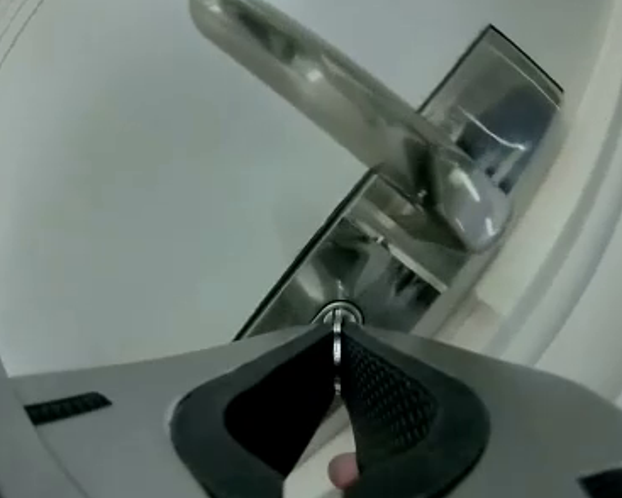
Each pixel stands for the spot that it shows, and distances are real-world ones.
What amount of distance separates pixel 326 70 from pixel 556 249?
12.7 centimetres

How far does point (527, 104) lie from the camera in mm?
102

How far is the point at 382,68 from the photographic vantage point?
116mm

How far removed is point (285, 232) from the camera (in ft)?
0.445

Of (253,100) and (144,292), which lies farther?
(144,292)

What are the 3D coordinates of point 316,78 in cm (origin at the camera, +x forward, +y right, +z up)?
(5.9, 0.1, 4.6)

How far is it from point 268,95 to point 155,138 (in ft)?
0.253

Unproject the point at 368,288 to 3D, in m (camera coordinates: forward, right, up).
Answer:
(0.123, 0.028, -0.020)

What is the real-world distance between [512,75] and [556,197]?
0.078 m

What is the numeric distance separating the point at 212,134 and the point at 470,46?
0.546 feet

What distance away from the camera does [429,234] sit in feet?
0.366

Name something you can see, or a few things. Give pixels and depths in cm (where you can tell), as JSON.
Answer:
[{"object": "key", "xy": [336, 320]}, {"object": "lock plate", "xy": [360, 251], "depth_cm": 12.0}, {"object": "lever handle", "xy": [321, 100], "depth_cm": 6.3}]

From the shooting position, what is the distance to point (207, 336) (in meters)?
0.150

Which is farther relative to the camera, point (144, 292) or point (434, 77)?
point (144, 292)

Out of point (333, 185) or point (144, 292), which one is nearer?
point (333, 185)

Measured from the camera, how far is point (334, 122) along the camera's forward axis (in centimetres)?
6.6

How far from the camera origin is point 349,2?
4.38 inches

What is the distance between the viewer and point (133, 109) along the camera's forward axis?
0.137 m
